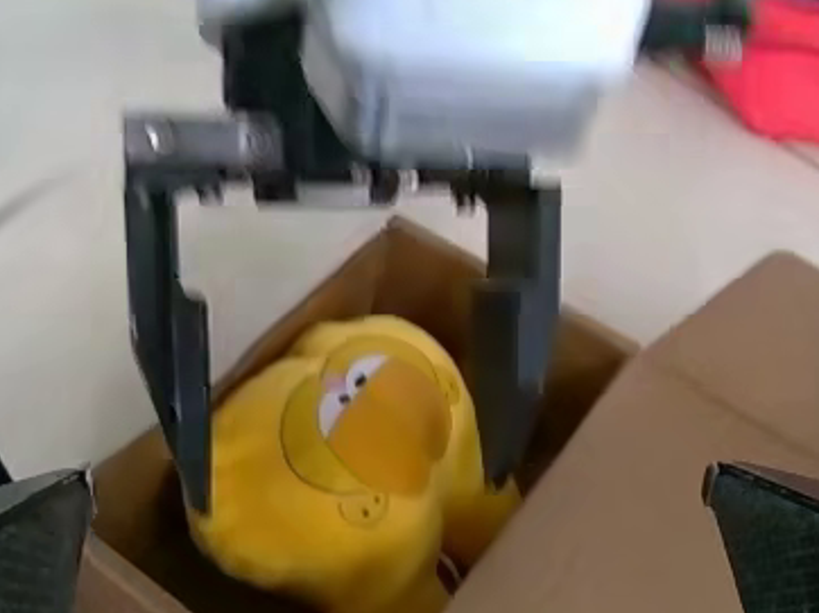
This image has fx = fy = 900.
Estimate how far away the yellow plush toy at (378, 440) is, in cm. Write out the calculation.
Real span ≈ 8.0 cm
Endpoints: (272, 588), (443, 352)
Span in the image = √((443 - 272)² + (588 - 352)²) = 291 px
Depth = focal length × real span / span in the image = 900 × 8.0 / 291 = 24.7 cm
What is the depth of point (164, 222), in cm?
18.3
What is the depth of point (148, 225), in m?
0.18
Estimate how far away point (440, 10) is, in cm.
11.8
